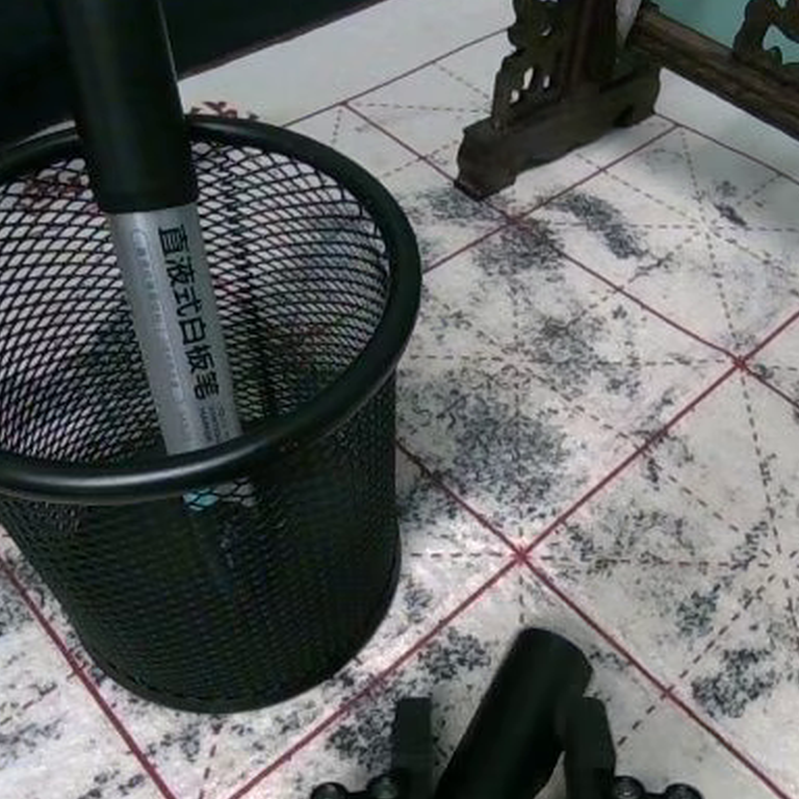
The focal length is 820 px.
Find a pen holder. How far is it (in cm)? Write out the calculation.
Pixel: (223, 573)
Edges: (13, 538), (395, 204)
Size in the image = √((395 − 13)² + (538 − 204)²) = 507 px
Actual size ≈ 8.5 cm
Depth = focal length × actual size / size in the image = 820 × 8.5 / 507 = 13.7 cm
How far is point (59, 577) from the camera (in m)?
0.14
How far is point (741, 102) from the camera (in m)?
0.25
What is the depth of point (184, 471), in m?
0.11
